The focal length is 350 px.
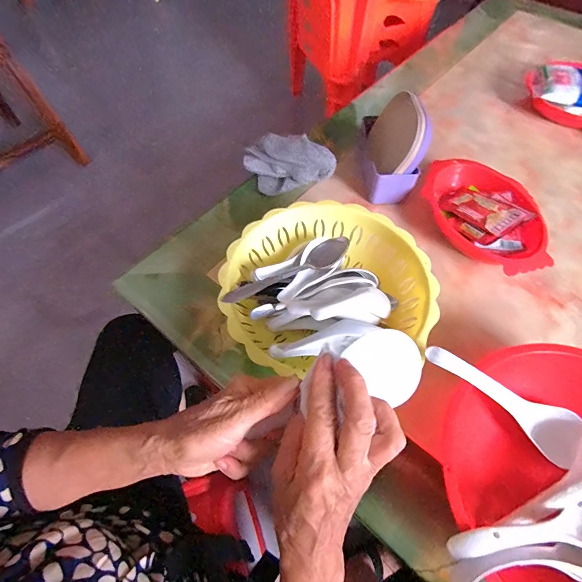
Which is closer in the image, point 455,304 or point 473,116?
point 455,304

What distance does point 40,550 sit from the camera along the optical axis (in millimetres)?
251

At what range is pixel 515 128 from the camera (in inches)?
26.23

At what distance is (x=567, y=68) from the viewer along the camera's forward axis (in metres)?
0.677

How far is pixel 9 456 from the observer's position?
274 mm

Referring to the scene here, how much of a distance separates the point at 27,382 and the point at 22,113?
1083 mm

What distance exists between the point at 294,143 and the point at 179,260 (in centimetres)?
25.7

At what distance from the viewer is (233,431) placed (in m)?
0.256

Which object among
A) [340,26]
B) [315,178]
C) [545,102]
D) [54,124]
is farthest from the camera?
[54,124]

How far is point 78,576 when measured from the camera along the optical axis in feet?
0.814

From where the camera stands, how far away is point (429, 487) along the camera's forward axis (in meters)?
0.348

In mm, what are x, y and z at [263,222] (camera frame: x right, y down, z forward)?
(-37, -90, 460)

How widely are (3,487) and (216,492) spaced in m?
0.377

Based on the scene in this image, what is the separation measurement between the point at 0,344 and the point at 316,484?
64.39 inches

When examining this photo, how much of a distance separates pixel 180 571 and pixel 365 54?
4.386 ft

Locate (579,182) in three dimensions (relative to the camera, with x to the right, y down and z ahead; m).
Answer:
(0.483, -0.182, 0.587)

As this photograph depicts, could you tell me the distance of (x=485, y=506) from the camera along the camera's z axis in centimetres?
32.9

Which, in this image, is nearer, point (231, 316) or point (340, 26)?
point (231, 316)

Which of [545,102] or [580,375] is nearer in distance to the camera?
[580,375]

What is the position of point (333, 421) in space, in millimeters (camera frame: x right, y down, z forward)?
(30, 92, 246)

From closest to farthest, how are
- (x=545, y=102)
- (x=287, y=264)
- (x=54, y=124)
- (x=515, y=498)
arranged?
(x=515, y=498) → (x=287, y=264) → (x=545, y=102) → (x=54, y=124)

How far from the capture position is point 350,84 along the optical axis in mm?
1198

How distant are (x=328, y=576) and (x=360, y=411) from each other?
12.0 centimetres
